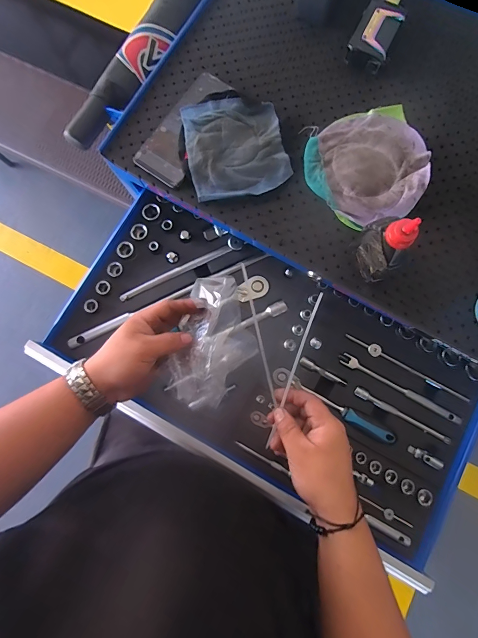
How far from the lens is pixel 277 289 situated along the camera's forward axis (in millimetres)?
509

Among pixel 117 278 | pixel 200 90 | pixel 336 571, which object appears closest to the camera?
pixel 336 571

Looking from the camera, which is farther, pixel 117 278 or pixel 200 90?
pixel 117 278

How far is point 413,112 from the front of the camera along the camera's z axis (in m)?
0.438

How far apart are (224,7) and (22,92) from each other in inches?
37.36

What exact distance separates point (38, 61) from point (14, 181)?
1.746 ft

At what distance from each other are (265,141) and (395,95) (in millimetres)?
197

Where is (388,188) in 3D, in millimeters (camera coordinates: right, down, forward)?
(191, -166, 411)

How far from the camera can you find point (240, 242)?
514mm

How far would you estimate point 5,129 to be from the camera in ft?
3.615

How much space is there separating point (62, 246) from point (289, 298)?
4.662 ft

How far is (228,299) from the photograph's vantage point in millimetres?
435

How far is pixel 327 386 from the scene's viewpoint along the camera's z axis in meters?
0.490

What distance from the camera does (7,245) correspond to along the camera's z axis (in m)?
1.578

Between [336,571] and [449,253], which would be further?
[449,253]

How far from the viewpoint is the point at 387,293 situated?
0.417 m

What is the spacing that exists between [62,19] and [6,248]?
0.968 m

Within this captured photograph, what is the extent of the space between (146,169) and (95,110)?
0.150 metres

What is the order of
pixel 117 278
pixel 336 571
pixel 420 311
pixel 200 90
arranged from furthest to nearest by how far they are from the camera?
pixel 117 278, pixel 200 90, pixel 420 311, pixel 336 571

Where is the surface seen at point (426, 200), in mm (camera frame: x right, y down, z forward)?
(246, -156, 422)

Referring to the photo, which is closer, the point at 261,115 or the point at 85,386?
the point at 85,386

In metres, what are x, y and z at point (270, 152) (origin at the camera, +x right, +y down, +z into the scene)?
(0.042, -0.221, 0.434)

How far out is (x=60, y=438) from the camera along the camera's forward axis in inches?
15.00
